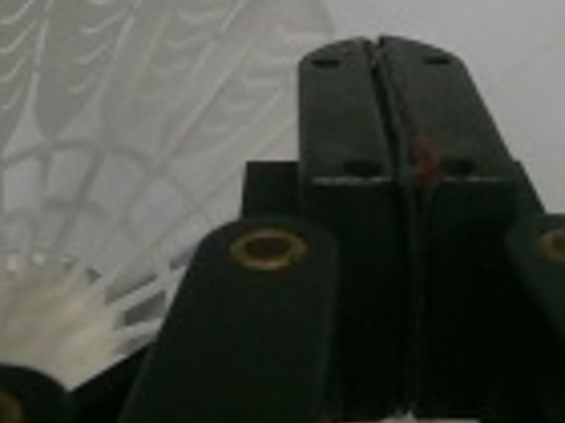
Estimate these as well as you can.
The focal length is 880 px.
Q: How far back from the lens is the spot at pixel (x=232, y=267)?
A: 3.0in
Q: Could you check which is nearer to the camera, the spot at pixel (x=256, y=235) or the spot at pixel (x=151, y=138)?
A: the spot at pixel (x=256, y=235)
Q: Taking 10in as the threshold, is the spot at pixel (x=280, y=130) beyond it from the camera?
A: no
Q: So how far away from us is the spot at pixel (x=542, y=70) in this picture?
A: 5.9in
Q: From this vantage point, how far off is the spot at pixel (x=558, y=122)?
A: 5.8in
